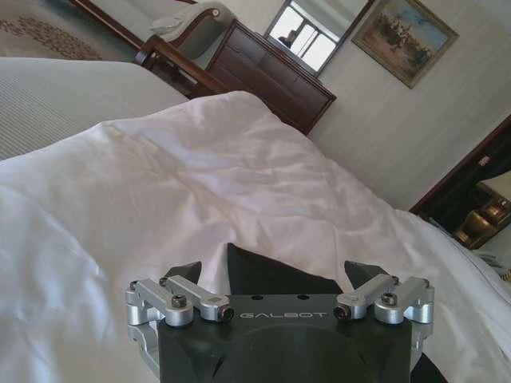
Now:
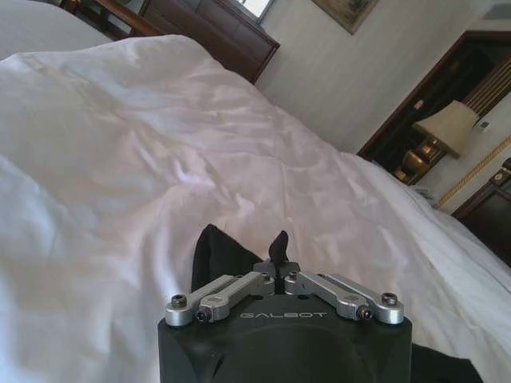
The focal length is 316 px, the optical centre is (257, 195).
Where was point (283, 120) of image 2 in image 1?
[337, 176]
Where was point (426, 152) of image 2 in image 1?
[493, 213]
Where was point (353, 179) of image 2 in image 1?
[410, 243]
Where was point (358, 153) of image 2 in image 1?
[412, 209]
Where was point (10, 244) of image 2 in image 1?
[67, 331]
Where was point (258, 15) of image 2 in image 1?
[316, 69]
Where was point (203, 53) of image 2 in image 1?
[262, 109]
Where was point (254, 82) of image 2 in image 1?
[308, 132]
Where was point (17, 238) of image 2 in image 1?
[74, 324]
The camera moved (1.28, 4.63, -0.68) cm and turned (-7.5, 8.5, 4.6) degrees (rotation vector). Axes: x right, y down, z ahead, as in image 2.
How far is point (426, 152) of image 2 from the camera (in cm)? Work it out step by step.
In image 1: (493, 213)
Lens distortion: small
Without the rotation = (493, 213) rotated by (7.5, -8.5, -4.6) degrees = (427, 156)
Shift in y = 156 - 152 = 4 px, too small to triangulate
Depth: about 250.9 cm
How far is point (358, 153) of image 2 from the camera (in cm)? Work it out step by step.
In image 1: (412, 209)
Lens distortion: small
Without the rotation = (412, 209) rotated by (7.5, -8.5, -4.6) degrees = (357, 158)
Shift in y = 158 - 153 = 5 px, too small to triangulate
Depth: about 385.2 cm
